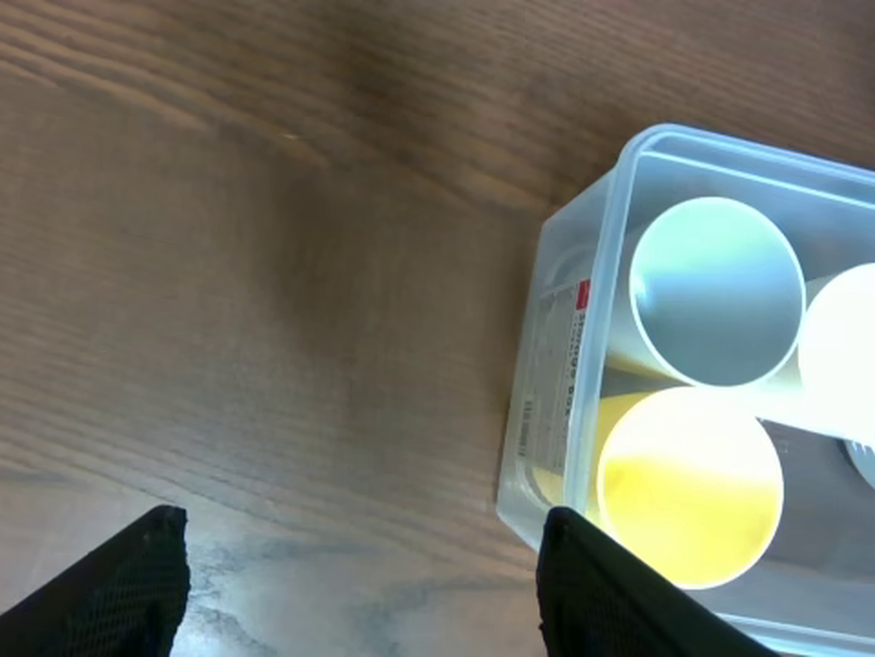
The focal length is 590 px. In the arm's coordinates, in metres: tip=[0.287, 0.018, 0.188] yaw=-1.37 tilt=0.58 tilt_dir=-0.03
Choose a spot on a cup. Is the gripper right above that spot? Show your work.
Cup: pixel (708, 298)
Where the gripper would land: (288, 440)
Gap right in the picture ≈ 0.178 m
Gap up in the picture ≈ 0.067 m
Picture right, in the arm's axes = (cos(yaw), sin(yaw)) = (cos(-1.37), sin(-1.37)) = (0.199, -0.980)
Picture up, in the arm's axes = (-sin(yaw), cos(yaw)) = (0.980, 0.199)
Move = gap right × picture right + gap up × picture up = 0.178 × (0.199, -0.980) + 0.067 × (0.980, 0.199) = (0.101, -0.161) m
Target = tip + move = (0.287, 0.018) + (0.101, -0.161) = (0.388, -0.143) m
Length of the move = √(0.101² + (-0.161)²) = 0.190 m
Lined up (within 0.02 m)? 0.190 ≥ 0.02, so no
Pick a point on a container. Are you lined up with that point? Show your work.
Container: pixel (833, 595)
Where the gripper would land: (288, 440)
Gap right in the picture ≈ 0.300 m
Gap up in the picture ≈ -0.085 m
Picture right, in the arm's axes = (cos(yaw), sin(yaw)) = (cos(-1.37), sin(-1.37)) = (0.199, -0.980)
Picture up, in the arm's axes = (-sin(yaw), cos(yaw)) = (0.980, 0.199)
Move = gap right × picture right + gap up × picture up = 0.300 × (0.199, -0.980) + (-0.085) × (0.980, 0.199) = (-0.024, -0.311) m
Target = tip + move = (0.287, 0.018) + (-0.024, -0.311) = (0.263, -0.293) m
Length of the move = √((-0.024)² + (-0.311)²) = 0.312 m
Lined up (within 0.02 m)? 0.312 ≥ 0.02, so no
